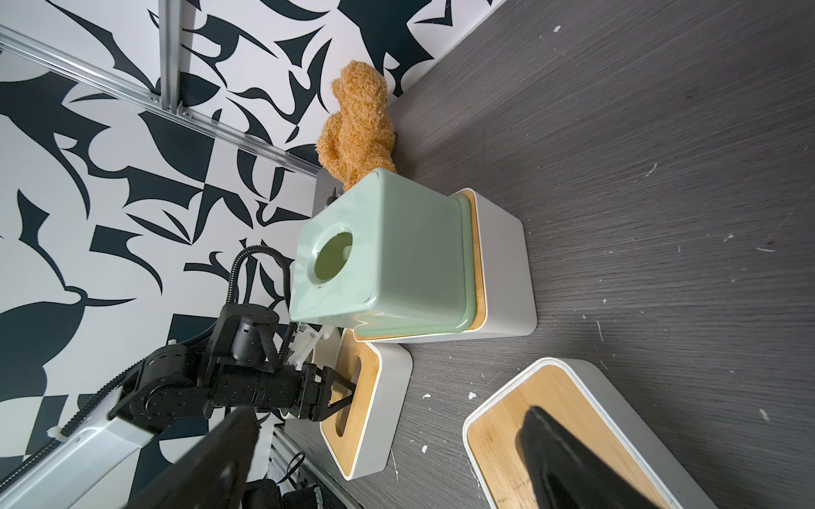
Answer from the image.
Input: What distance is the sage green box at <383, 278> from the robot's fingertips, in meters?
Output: 0.114 meters
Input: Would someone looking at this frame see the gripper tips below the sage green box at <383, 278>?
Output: yes
